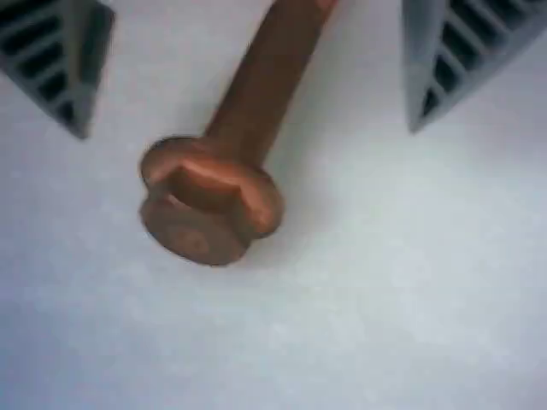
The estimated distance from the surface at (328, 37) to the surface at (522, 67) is 6.8 cm.
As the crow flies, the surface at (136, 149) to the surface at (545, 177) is 15.3 cm.
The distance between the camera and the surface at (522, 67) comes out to 12.9 cm.
